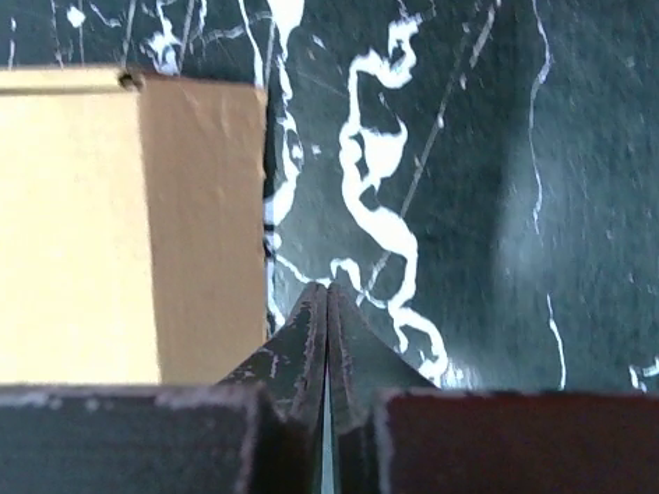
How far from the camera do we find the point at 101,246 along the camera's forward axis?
157mm

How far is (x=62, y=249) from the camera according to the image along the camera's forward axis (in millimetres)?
160

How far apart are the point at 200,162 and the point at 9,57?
102mm

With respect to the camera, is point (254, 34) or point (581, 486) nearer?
point (581, 486)

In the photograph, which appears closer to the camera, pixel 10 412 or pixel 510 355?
pixel 10 412

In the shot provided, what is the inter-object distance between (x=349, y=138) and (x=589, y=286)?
9.6 centimetres

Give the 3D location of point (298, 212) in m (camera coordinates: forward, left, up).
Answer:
(0.199, 0.011, 0.012)

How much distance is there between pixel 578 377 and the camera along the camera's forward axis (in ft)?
0.631

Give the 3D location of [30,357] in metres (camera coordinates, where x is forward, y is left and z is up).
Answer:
(0.170, 0.093, -0.034)

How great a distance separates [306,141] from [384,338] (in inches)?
3.03

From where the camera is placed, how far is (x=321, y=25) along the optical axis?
18.3cm

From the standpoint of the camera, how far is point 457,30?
0.176 metres

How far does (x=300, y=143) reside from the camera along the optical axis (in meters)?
0.193

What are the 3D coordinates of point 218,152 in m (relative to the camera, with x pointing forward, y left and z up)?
(0.176, 0.036, 0.030)

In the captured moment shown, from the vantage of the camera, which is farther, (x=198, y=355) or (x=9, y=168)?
(x=198, y=355)

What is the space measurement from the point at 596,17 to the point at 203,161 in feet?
0.432

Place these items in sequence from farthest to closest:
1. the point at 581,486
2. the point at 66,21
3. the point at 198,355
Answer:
1. the point at 66,21
2. the point at 198,355
3. the point at 581,486

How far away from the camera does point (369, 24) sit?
0.180 meters

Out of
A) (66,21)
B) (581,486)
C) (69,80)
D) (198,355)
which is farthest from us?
(66,21)

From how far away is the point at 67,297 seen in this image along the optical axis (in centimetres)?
16.3

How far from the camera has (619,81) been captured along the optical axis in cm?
17.0

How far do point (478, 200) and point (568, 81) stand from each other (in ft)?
0.156

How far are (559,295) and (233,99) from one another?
128mm
